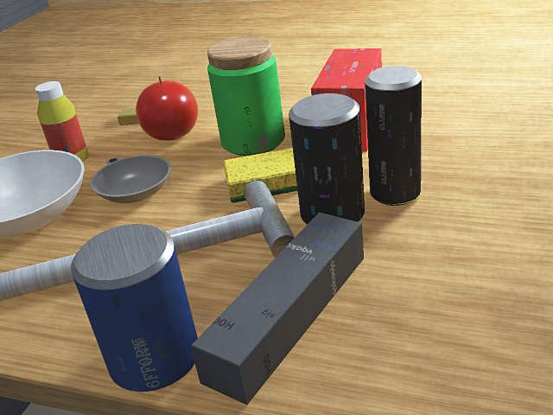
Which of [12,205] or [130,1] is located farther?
[130,1]

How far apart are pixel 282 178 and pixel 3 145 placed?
447 millimetres

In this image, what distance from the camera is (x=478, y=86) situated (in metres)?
0.88

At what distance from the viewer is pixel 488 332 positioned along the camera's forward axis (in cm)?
49.6

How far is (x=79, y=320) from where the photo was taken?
1.853 feet

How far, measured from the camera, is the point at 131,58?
115.5 cm

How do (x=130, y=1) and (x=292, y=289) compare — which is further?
(x=130, y=1)

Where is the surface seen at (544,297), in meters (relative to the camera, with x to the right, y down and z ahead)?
(0.219, 0.074, 0.520)

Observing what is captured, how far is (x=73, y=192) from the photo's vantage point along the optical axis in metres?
0.69

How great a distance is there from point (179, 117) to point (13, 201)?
0.22 metres

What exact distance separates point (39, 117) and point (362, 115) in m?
0.40

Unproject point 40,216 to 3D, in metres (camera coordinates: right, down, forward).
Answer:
(-0.244, 0.009, 0.657)

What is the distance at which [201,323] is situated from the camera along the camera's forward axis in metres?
0.54

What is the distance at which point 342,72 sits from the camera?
0.76 m

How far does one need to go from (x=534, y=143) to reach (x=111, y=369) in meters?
0.53

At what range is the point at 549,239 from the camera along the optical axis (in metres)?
0.58
